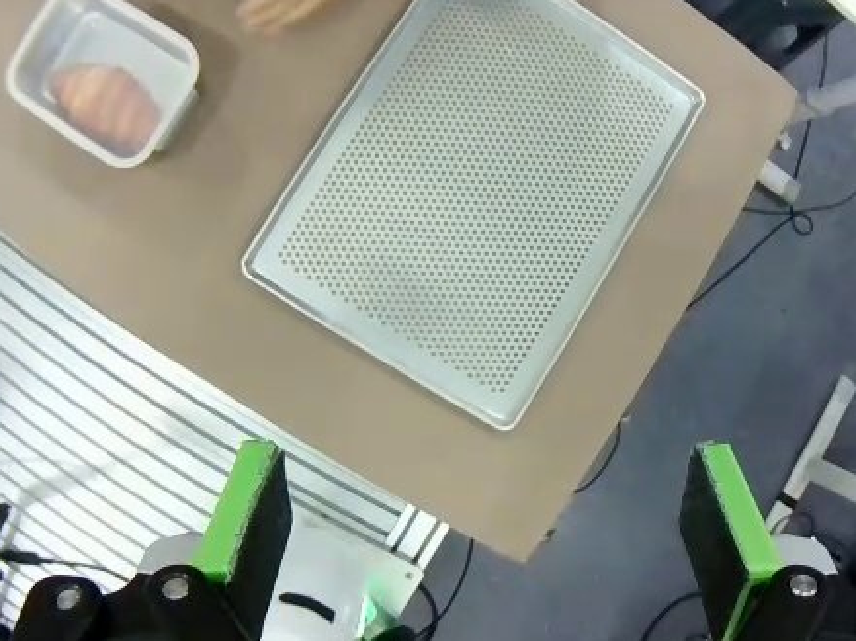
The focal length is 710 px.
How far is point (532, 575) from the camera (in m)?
1.63
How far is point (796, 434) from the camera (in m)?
1.71
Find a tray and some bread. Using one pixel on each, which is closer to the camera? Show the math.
Tray: at (450, 227), depth ≈ 67.8 cm
Bread: at (102, 100), depth ≈ 58.8 cm
Comparison: 58.8 < 67.8
Answer: bread
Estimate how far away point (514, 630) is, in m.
1.62
